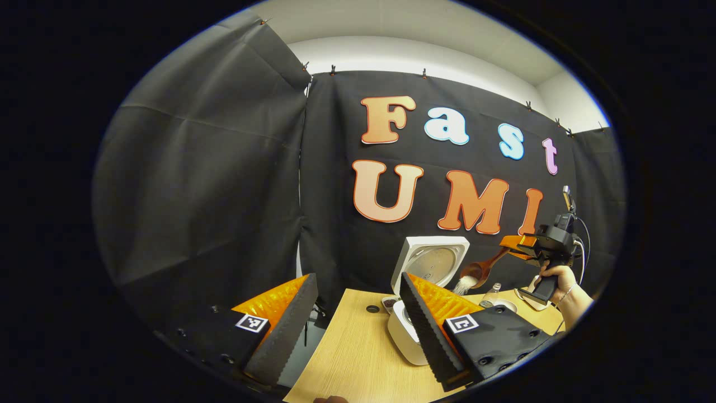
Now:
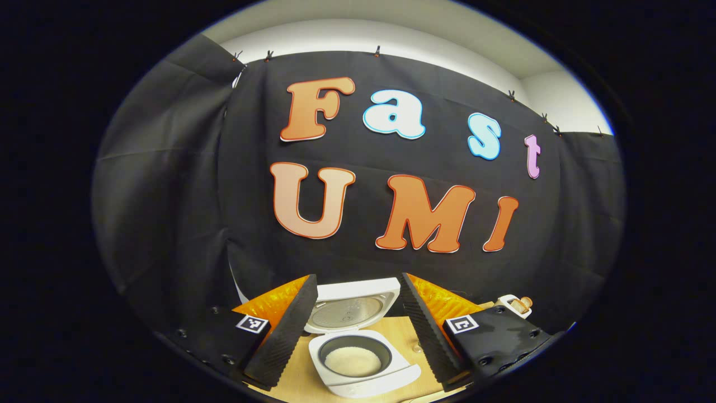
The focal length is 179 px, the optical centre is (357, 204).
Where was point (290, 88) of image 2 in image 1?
[363, 101]
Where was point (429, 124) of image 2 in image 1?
[471, 133]
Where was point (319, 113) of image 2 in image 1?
[391, 123]
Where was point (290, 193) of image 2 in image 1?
[369, 185]
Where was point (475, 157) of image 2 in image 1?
[506, 158]
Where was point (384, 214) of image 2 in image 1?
[444, 200]
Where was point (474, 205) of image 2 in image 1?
[508, 194]
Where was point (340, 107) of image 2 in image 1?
[407, 120]
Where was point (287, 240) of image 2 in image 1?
[359, 226]
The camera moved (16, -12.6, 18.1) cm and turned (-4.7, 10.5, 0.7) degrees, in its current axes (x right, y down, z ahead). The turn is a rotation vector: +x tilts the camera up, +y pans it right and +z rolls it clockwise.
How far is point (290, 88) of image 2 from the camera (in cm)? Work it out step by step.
Same point in image 1: (363, 101)
Lens distortion: too large to triangulate
Estimated depth ≈ 56.9 cm
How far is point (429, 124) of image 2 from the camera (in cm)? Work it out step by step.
Same point in image 1: (471, 133)
Lens distortion: too large to triangulate
Estimated depth ≈ 57.8 cm
